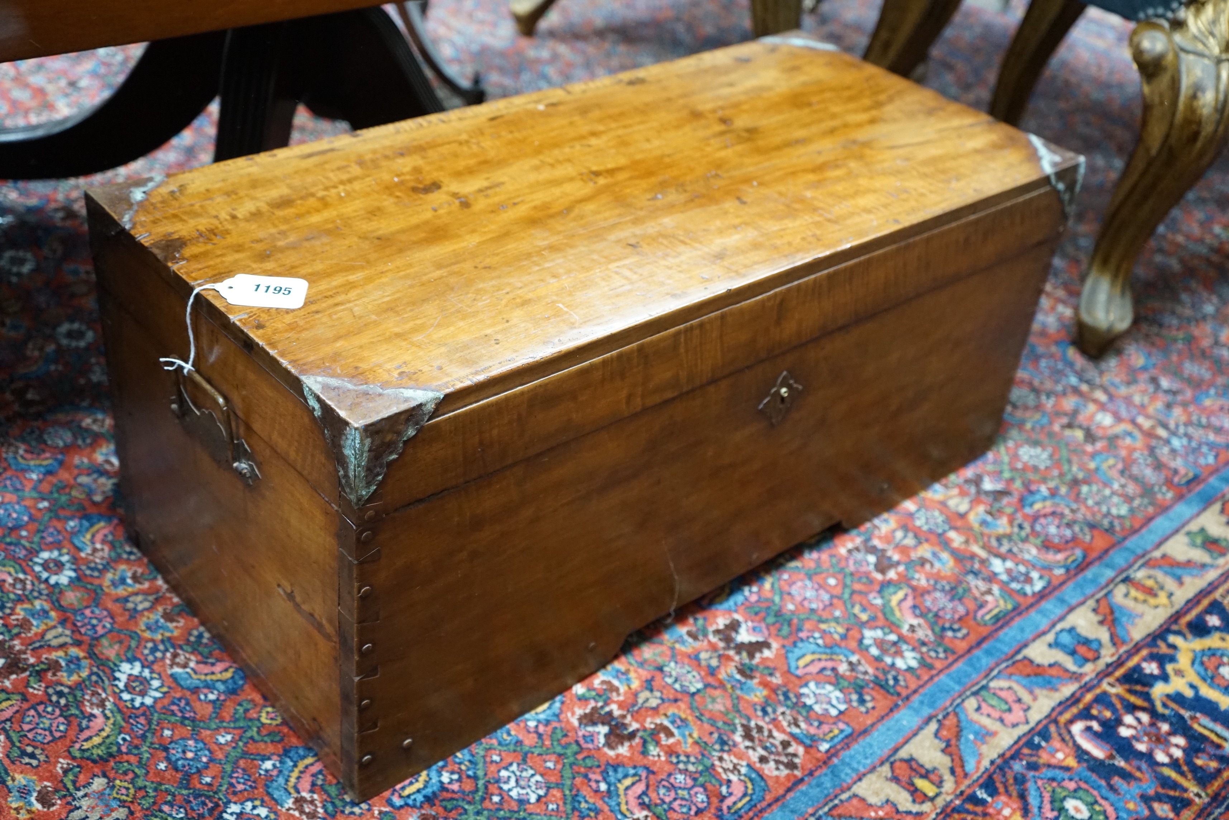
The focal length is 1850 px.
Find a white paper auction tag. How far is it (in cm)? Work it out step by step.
Pixel: (263, 290)
Edges: (214, 289), (306, 293)
Size in the image = sqrt((306 - 214)^2 + (293 - 289)^2) = 92 px
Actual size ≈ 7.3 cm
Distance = focal length * actual size / size in the image = 1850 * 7.3 / 92 = 146.8 cm
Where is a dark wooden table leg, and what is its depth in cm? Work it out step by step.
Pixel: (257, 91)
Edges: (245, 155), (269, 23)
Size in the image = sqrt((269 - 245)^2 + (155 - 23)^2) = 134 px
Actual size ≈ 13.9 cm
Distance = focal length * actual size / size in the image = 1850 * 13.9 / 134 = 191.9 cm
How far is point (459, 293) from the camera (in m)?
1.501
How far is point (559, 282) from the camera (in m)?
1.527
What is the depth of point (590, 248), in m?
1.572
